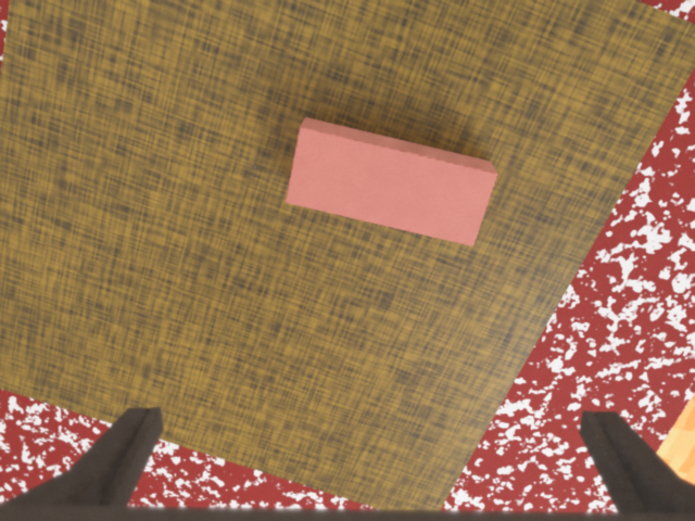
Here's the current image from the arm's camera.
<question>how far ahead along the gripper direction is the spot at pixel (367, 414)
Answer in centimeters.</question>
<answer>roughly 18.8 centimeters</answer>
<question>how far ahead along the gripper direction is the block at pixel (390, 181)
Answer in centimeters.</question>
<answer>roughly 16.4 centimeters</answer>
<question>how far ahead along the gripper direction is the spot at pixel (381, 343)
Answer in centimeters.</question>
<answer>roughly 18.7 centimeters</answer>
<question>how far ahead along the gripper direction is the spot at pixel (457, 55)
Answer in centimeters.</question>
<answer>roughly 18.4 centimeters</answer>
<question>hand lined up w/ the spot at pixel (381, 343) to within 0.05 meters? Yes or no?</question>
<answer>no</answer>
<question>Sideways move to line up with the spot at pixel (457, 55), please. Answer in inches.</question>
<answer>right by 1.5 inches</answer>
